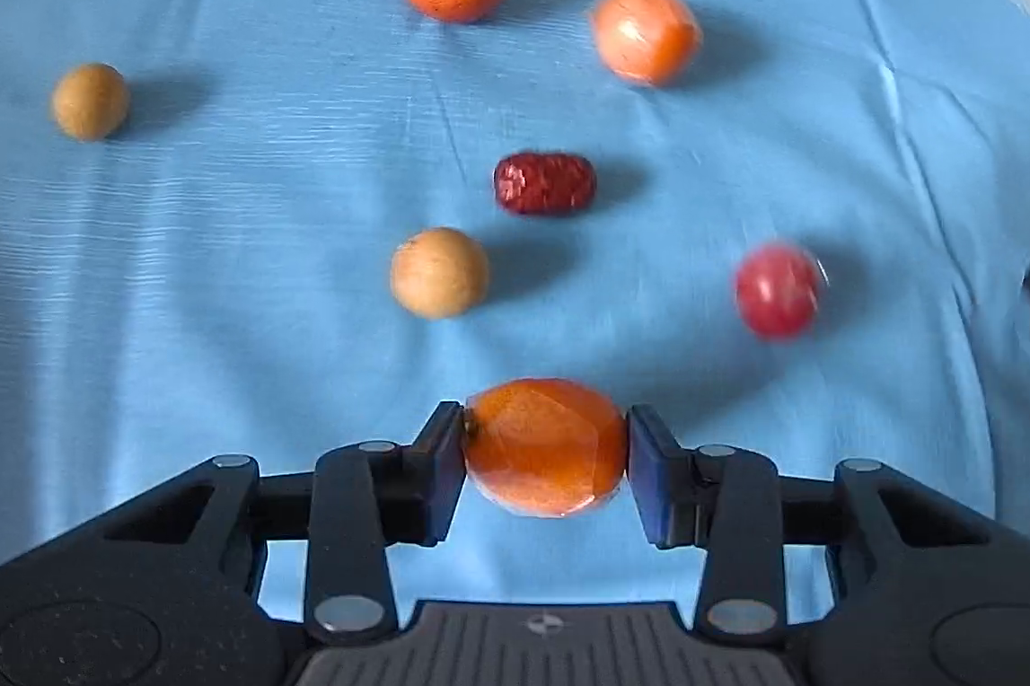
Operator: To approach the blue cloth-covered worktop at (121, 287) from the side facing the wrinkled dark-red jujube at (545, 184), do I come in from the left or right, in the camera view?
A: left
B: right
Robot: B: right
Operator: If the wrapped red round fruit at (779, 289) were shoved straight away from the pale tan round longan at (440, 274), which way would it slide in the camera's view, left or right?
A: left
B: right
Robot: B: right
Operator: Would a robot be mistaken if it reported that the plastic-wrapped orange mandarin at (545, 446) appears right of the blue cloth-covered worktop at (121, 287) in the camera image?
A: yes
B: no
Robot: B: no
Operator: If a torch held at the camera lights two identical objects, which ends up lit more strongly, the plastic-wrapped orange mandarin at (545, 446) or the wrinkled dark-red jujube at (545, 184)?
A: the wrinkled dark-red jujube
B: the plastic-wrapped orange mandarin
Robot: B: the plastic-wrapped orange mandarin
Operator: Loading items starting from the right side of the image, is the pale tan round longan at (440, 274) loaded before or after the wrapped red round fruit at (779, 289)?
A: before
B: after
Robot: B: after
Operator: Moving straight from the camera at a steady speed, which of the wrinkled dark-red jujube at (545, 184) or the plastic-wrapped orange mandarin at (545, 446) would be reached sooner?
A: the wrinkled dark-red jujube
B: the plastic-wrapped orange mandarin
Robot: B: the plastic-wrapped orange mandarin
